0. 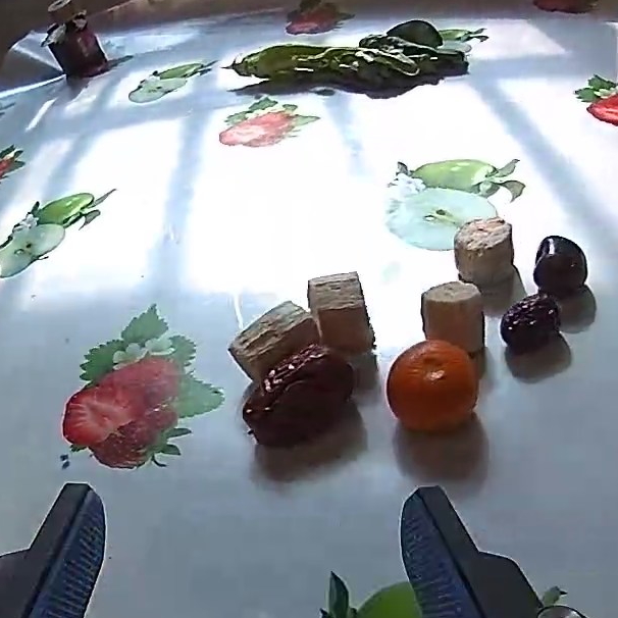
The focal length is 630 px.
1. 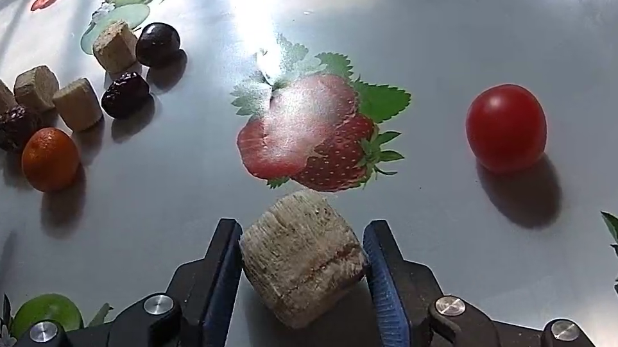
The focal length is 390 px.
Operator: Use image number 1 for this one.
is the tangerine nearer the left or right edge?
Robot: left
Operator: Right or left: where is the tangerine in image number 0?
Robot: right
